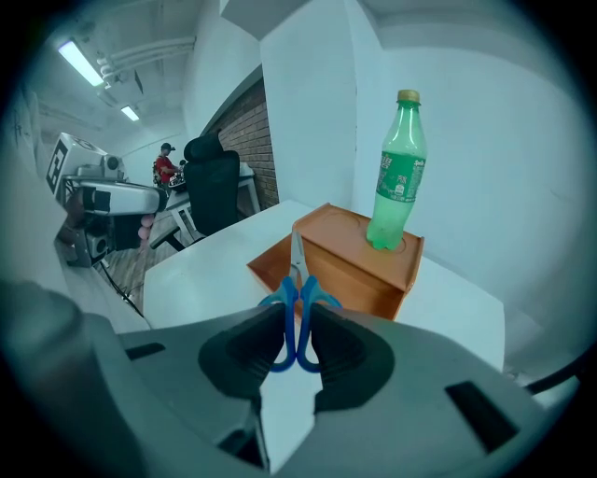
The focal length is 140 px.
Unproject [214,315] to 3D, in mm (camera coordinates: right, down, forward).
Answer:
(-161, 150, 224)

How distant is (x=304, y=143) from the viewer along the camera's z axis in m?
0.419

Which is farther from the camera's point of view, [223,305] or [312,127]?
[312,127]

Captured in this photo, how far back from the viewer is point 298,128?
40.6 cm

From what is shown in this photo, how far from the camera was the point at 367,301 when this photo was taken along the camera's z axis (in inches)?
8.73

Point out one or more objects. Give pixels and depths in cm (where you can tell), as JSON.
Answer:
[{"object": "box", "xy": [354, 272], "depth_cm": 24.5}, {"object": "scissors", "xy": [297, 314]}]

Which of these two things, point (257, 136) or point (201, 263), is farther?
point (257, 136)

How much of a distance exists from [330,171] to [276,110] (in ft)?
1.112

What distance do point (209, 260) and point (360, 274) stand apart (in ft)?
1.205

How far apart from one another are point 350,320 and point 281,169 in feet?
2.062

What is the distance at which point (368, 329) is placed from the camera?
55mm

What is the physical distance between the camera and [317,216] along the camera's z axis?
1.095 feet

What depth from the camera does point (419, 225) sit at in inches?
14.78

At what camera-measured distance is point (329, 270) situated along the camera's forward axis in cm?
28.3

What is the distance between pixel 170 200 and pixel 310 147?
52.79 inches

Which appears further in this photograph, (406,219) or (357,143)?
(357,143)

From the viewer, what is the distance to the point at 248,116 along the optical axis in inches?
34.46

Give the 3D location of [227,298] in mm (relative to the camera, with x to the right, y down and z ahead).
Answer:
(-144, 125, 253)
